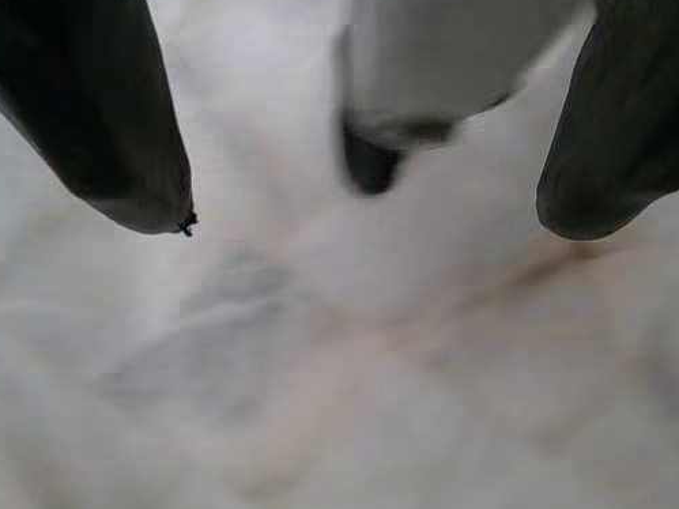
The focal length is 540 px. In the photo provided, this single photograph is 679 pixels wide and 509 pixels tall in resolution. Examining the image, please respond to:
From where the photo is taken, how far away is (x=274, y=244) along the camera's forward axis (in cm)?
61.4

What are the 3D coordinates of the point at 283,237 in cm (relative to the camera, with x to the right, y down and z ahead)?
(-6.2, -1.9, 61.4)

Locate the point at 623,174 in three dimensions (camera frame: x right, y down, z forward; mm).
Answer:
(40, -11, 76)

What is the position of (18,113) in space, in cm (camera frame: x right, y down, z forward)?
(-3.9, -1.7, 6.7)

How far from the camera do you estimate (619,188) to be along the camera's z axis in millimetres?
79

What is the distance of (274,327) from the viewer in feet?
2.011

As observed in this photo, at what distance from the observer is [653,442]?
66.9 cm

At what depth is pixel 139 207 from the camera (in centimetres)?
8.5

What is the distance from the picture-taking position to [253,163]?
616mm

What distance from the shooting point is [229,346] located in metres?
0.614

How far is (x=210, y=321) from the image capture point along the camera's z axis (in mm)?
614

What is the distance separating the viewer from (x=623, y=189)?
0.079m
